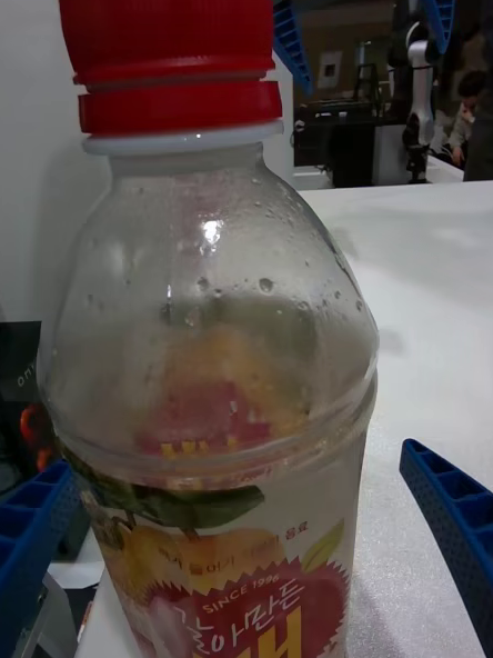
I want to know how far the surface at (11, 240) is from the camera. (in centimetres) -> Roughly 95.1 centimetres from the viewpoint.
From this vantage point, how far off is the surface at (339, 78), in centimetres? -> 303.9 centimetres or so.
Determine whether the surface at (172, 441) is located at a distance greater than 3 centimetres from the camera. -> yes
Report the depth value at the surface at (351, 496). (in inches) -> Close to 3.4 inches.
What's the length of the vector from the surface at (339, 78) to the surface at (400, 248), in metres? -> About 3.022 metres apart.
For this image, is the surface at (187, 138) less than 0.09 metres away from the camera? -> yes
